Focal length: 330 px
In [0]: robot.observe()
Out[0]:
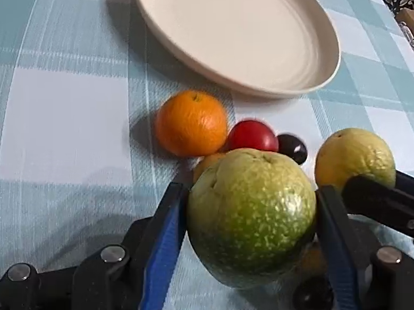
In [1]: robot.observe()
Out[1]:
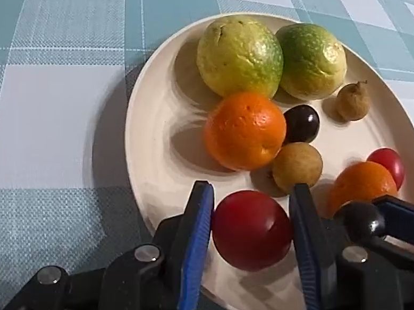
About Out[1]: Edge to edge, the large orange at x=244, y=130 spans 1.5 inches.
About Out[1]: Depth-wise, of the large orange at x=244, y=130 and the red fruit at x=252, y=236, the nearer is the red fruit.
